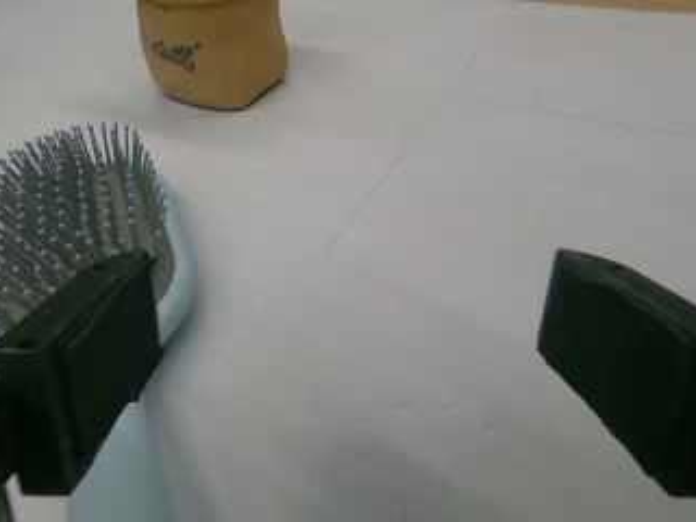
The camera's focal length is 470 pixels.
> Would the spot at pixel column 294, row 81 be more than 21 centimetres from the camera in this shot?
yes
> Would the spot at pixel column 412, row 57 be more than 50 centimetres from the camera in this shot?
no
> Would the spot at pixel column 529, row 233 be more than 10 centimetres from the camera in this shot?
yes
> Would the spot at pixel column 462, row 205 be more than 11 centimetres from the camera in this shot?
yes
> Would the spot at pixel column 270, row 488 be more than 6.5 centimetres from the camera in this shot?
yes
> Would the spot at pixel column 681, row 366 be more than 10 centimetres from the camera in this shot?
no
